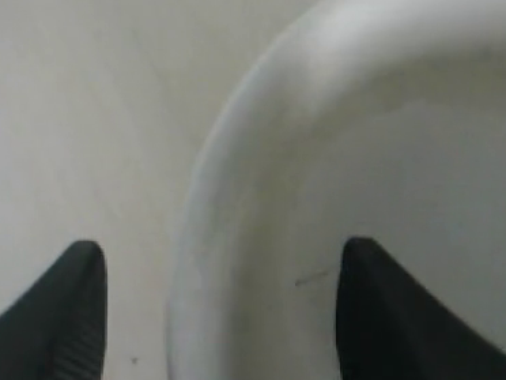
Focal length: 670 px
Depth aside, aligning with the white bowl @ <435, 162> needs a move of 2.0 inches to the right and 0.2 inches up.
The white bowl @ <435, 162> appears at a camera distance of 6.2 inches.
